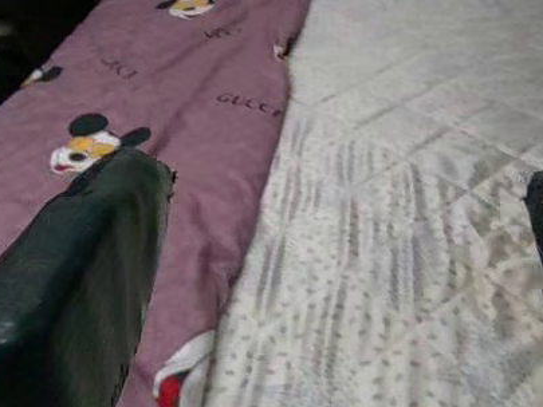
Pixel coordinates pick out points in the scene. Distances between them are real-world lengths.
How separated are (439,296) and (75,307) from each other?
48.5cm

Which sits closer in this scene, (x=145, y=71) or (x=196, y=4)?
(x=145, y=71)

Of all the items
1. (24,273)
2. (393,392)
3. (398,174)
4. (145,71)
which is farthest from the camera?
(145,71)

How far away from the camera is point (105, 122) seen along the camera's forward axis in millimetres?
799

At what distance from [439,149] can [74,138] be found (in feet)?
1.635

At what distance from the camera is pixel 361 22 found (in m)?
0.993

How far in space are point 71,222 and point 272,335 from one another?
45.4 centimetres

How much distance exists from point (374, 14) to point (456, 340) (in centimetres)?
72.6

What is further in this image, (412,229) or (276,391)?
(412,229)

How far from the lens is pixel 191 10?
1.052 metres

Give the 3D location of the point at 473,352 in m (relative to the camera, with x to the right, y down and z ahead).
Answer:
(0.172, 0.126, 0.463)

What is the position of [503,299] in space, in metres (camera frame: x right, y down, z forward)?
(0.214, 0.088, 0.498)

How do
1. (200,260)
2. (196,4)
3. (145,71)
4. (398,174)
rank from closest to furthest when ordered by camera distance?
(200,260) → (398,174) → (145,71) → (196,4)

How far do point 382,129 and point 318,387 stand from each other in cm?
37.9

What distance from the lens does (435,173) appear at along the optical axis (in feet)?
2.108

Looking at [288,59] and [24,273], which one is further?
[288,59]

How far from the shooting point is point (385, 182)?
2.110 feet

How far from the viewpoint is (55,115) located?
2.721ft

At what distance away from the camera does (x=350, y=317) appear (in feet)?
1.671

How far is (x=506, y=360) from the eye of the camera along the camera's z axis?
1.484 ft

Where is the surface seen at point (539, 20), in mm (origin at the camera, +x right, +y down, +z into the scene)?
(475, -323, 909)

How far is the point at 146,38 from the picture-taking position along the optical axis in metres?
0.988

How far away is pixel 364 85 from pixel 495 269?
393mm
